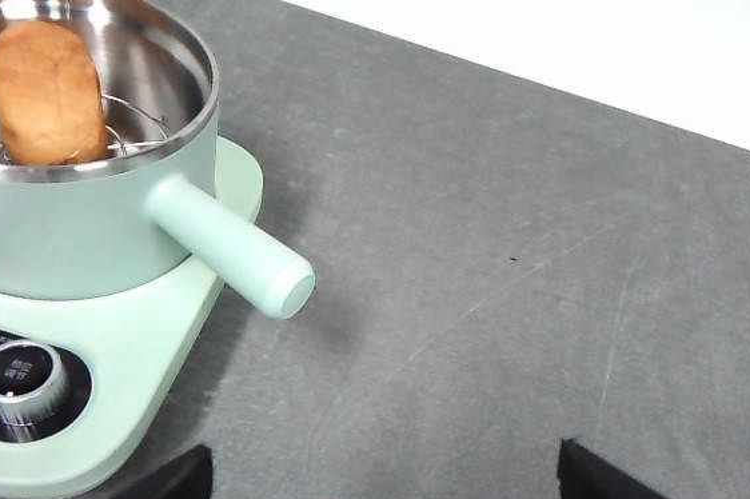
how much do we translate the arm in the plane at right angles to the fingers to target the potato at 46,91
No need to be exact. Say it as you would aloud.
=> Left sixteen centimetres, up seven centimetres.
Along the approach axis only, how far from the fingertips to the potato at 46,91? No need to be exact. Say it as you would aloud.
=> Nineteen centimetres.
